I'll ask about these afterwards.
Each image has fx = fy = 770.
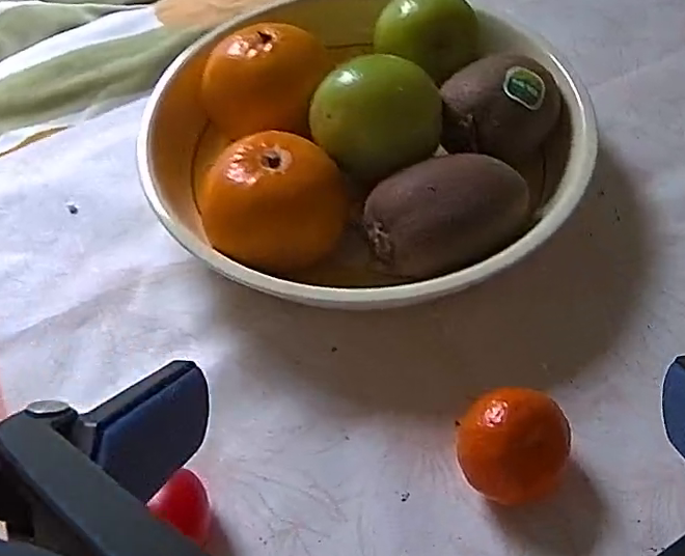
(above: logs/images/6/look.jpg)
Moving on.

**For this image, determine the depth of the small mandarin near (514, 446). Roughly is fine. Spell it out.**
Twenty-four centimetres

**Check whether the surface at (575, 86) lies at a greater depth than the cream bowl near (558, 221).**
Yes

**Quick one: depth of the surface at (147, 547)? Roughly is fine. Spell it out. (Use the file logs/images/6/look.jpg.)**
Seven centimetres

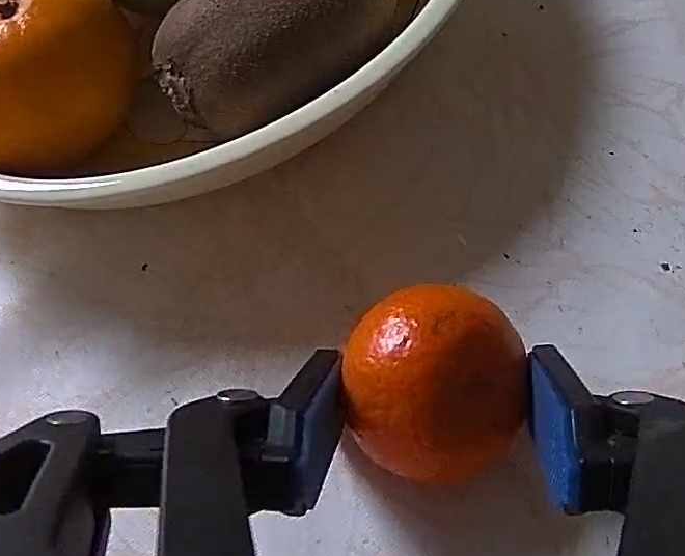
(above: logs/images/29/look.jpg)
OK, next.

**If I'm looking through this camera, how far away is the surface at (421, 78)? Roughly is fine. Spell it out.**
Twenty-one centimetres

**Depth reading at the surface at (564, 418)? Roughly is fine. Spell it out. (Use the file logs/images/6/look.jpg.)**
Twenty-five centimetres

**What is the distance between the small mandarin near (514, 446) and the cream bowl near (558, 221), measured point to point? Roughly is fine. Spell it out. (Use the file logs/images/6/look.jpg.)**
Nine centimetres

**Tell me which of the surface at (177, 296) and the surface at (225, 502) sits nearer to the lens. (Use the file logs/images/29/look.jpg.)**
The surface at (225, 502)

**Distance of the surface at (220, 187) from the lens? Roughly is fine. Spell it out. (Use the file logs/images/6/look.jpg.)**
Twenty-nine centimetres

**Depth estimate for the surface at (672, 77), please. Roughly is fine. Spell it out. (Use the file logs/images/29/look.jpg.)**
Twenty centimetres

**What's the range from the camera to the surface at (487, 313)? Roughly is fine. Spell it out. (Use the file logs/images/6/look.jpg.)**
Thirty-one centimetres

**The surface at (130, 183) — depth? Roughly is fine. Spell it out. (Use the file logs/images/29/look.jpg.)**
Sixteen centimetres

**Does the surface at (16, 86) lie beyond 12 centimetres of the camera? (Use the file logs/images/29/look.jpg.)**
Yes

